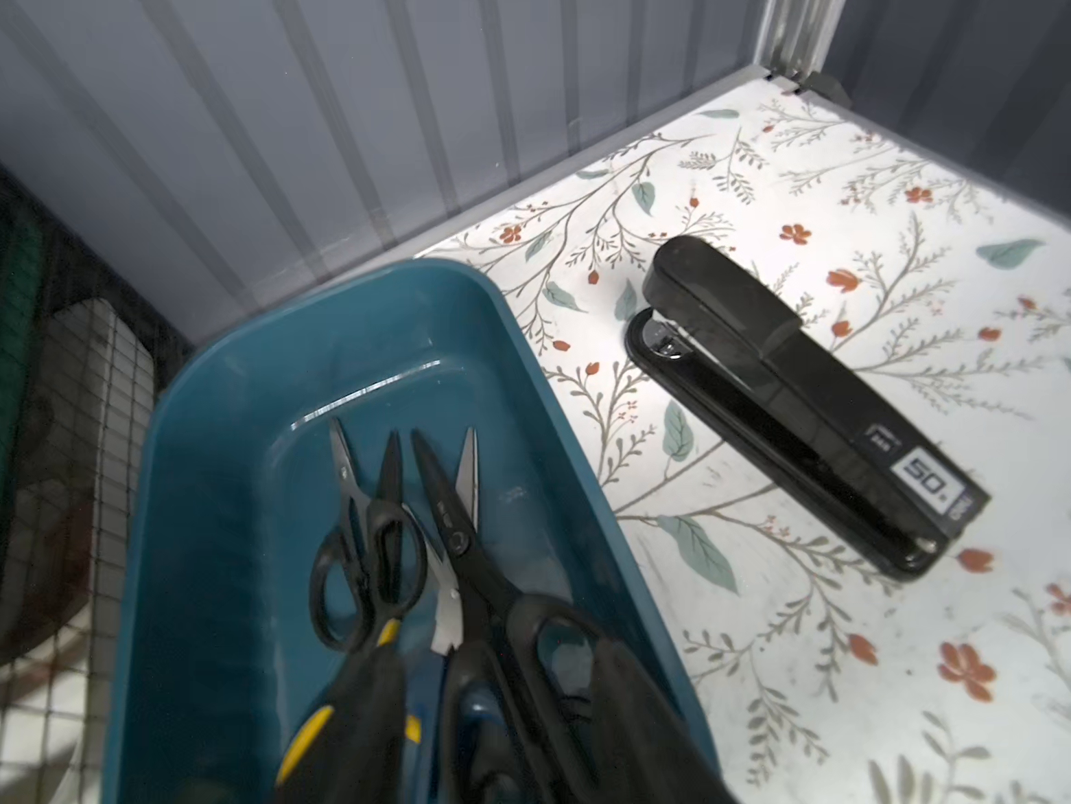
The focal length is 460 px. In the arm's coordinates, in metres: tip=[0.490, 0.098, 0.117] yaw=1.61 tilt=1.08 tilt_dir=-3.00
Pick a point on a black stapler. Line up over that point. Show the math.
Black stapler: at (719, 341)
Where the gripper would land: (572, 708)
Offset right in the picture: about 0.075 m
Offset up in the picture: about 0.120 m
Picture right, in the arm's axes = (cos(yaw), sin(yaw)) = (cos(1.61), sin(1.61)) = (-0.039, 0.999)
Picture up, in the arm's axes = (-sin(yaw), cos(yaw)) = (-0.999, -0.039)
Move = offset right * picture right + offset up * picture up = 0.075 * (-0.039, 0.999) + 0.120 * (-0.999, -0.039) = (-0.123, 0.070) m
Target = tip + move = (0.490, 0.098) + (-0.123, 0.070) = (0.367, 0.168) m
Distance to move = sqrt((-0.123)^2 + 0.070^2) = 0.142 m
Lined up before moving (within 0.02 m)? 0.142 >= 0.02, so no
